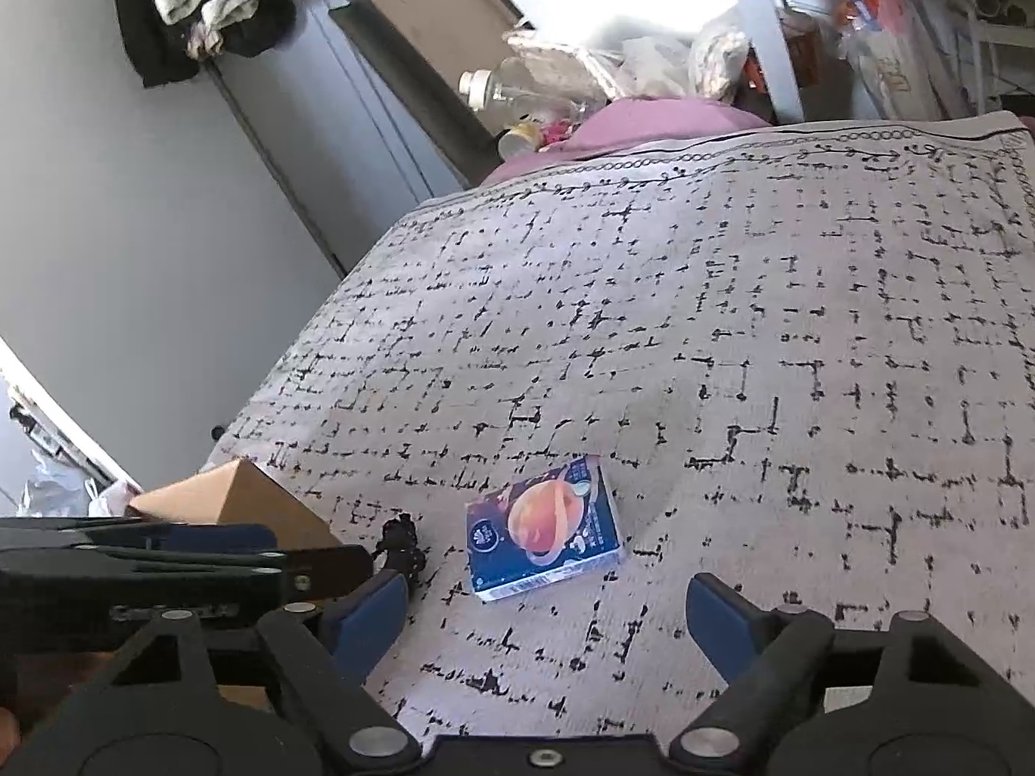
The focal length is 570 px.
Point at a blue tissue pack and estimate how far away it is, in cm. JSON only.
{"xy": [544, 530], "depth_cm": 25.4}
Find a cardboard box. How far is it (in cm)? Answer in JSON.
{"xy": [237, 492], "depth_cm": 26.9}
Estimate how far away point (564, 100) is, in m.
0.766
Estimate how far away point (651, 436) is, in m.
0.291
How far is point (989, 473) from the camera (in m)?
0.194
